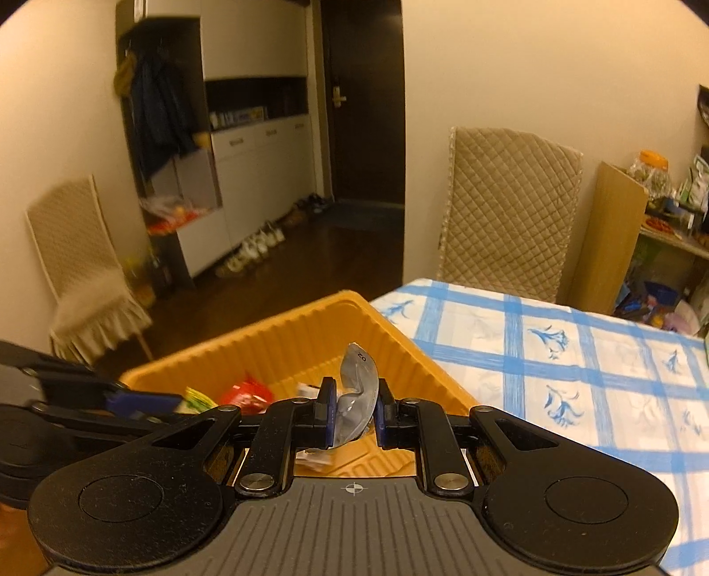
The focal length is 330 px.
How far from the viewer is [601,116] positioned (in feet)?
2.469

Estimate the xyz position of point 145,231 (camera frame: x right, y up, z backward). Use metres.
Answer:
(-1.319, 0.477, -1.758)

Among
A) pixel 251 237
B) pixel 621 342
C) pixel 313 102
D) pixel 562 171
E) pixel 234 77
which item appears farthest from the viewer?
pixel 313 102

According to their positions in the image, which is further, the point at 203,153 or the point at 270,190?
the point at 270,190

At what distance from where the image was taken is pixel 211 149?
1.730 meters

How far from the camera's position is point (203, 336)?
5.218 ft

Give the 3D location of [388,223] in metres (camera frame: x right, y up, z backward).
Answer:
(0.285, 0.689, -2.676)

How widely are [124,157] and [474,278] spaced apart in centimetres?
198.1

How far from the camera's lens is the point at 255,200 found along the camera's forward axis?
7.409 feet

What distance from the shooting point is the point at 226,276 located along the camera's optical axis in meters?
2.050

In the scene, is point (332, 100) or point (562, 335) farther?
point (332, 100)

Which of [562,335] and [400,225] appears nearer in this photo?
[562,335]

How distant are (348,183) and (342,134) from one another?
492 millimetres

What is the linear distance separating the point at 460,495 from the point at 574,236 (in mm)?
1306

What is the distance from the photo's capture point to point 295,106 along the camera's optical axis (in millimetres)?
2465

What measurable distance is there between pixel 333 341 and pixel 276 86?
8.813 ft

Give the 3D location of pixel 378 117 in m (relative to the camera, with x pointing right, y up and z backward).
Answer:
(0.210, 1.640, -2.538)

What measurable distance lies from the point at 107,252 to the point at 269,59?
1.789m

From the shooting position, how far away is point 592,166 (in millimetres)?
866

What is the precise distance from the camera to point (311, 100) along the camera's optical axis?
2521 mm

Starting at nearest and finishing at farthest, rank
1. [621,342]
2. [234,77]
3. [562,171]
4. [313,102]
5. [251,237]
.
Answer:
[621,342], [562,171], [234,77], [251,237], [313,102]

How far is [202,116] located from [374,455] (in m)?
2.072

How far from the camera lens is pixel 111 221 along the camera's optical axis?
4.952 ft
